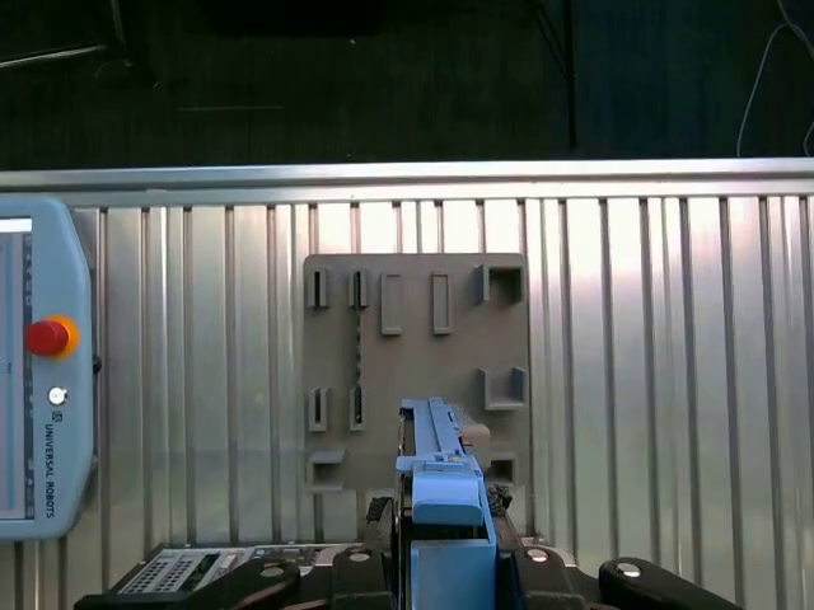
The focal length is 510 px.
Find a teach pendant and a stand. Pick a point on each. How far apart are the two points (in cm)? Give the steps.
Teach pendant: at (38, 369), depth ≈ 42.4 cm
Stand: at (420, 345), depth ≈ 46.4 cm
Offset in the image plane ≈ 32.6 cm
Depth offset = 46.4 - 42.4 = 4.0 cm
Straight-line distance = √(offset in the image plane² + depth offset²) = √(32.6² + 4.0²) = 32.8 cm
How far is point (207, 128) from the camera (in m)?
1.292
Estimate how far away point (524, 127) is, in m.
1.313
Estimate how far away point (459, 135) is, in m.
1.308
